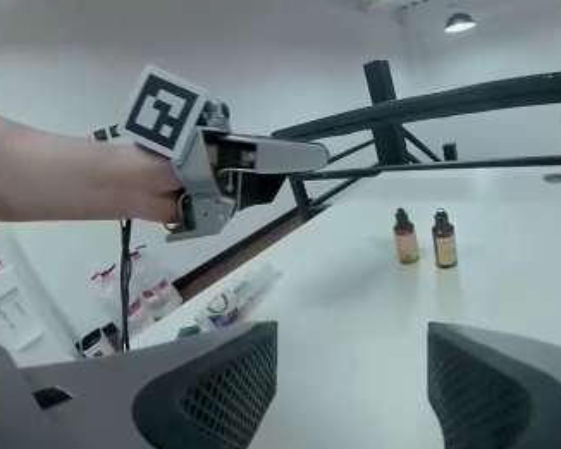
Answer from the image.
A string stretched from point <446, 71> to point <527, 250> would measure 5.657 m.
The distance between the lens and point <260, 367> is 0.094 m.
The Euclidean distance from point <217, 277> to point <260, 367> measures 2.415 m.
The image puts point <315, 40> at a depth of 2.912 m.
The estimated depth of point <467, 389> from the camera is 0.059 m.
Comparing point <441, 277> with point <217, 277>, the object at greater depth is point <217, 277>.
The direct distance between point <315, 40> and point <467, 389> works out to 3.773 m.
